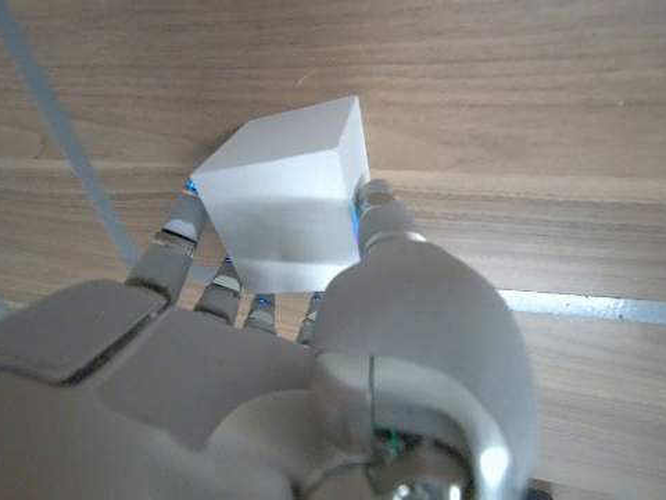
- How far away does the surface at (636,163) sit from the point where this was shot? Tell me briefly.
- Looks like 15.9 cm.
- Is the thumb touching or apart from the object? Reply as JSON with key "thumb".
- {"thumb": "touching"}
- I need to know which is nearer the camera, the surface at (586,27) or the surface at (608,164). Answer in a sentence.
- The surface at (586,27) is in front.
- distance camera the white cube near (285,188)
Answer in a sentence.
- That's 12.5 cm.
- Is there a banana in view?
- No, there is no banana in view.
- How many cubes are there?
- There is one cube.
